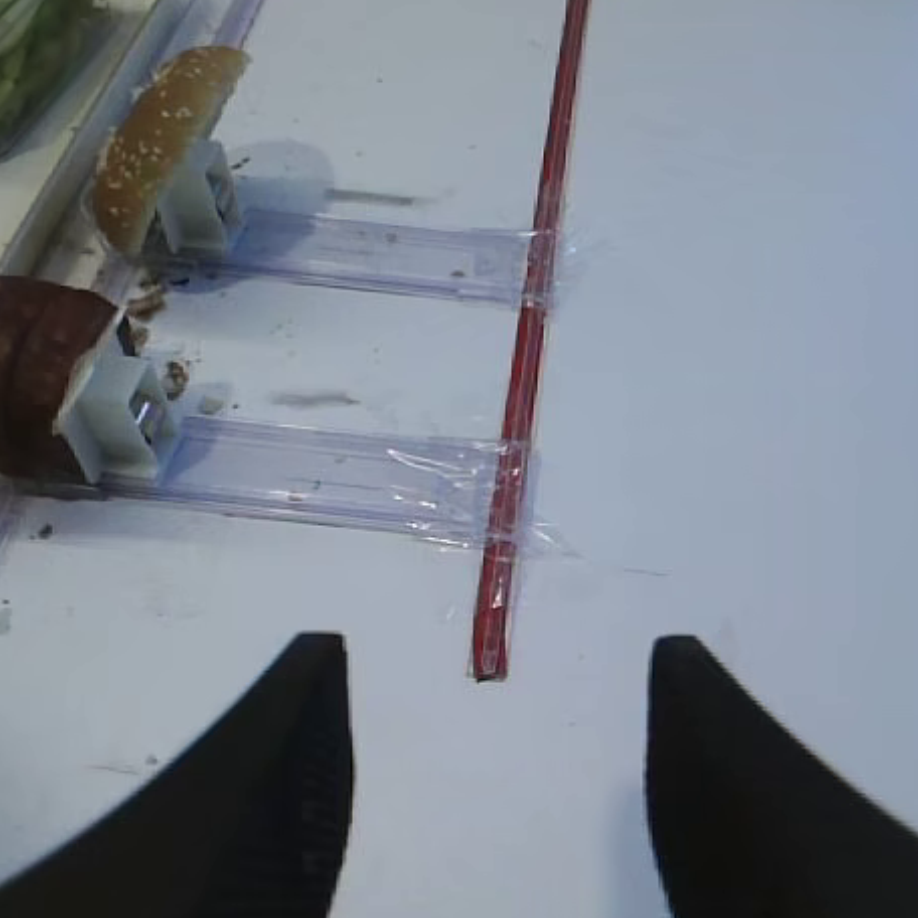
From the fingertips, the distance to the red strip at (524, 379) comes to 25 cm.
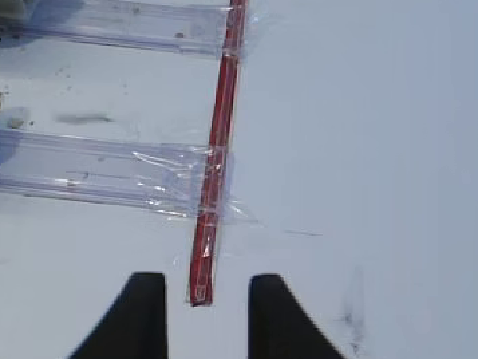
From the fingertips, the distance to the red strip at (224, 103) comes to 25 cm.
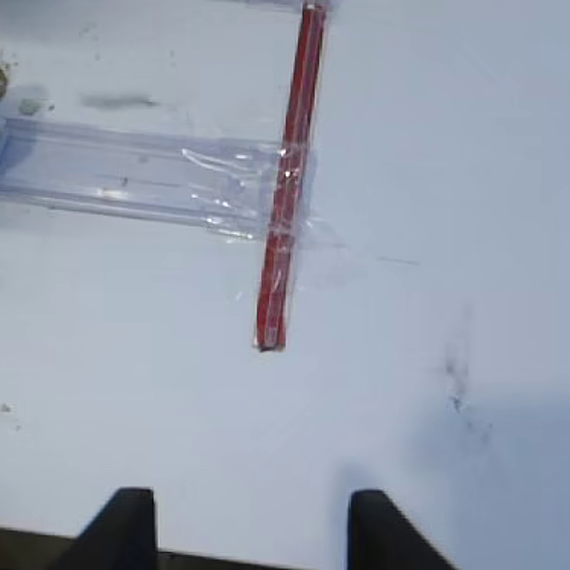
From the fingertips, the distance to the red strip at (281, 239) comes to 19 cm.
